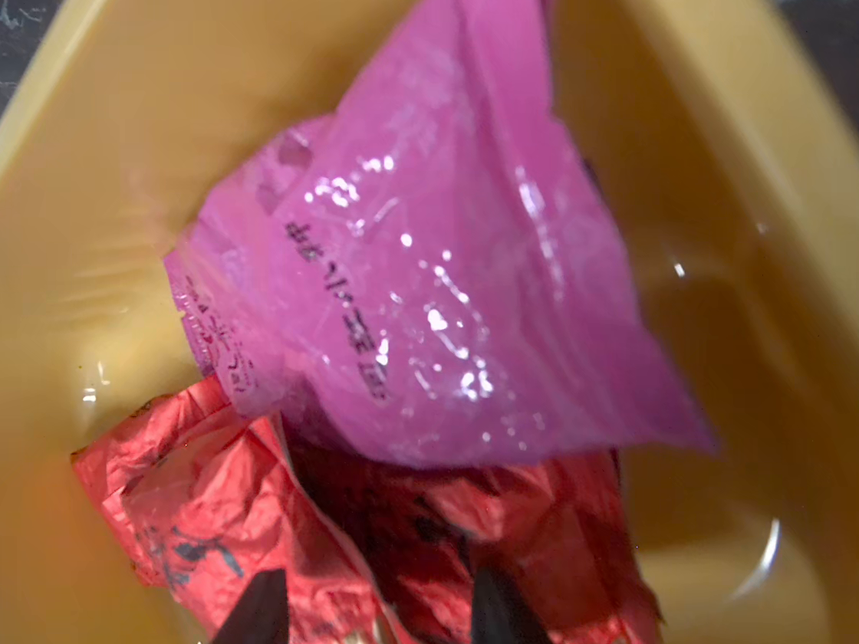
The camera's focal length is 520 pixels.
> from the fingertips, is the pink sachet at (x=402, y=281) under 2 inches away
nope
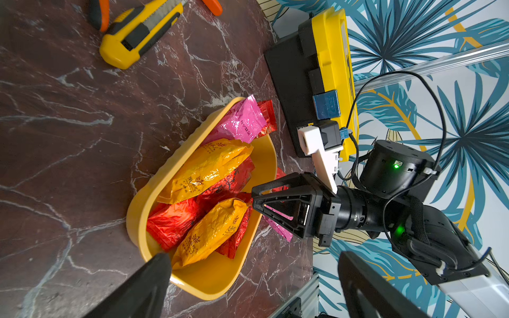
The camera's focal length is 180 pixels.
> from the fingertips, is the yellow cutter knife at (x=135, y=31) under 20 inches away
yep
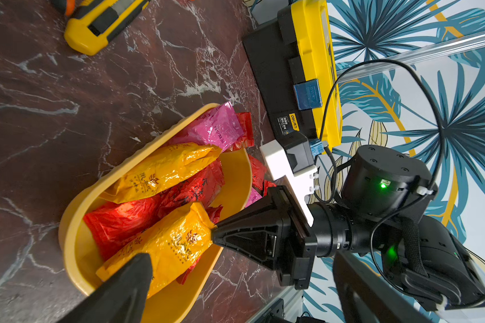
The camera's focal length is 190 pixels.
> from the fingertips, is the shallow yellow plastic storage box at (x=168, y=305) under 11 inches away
yep
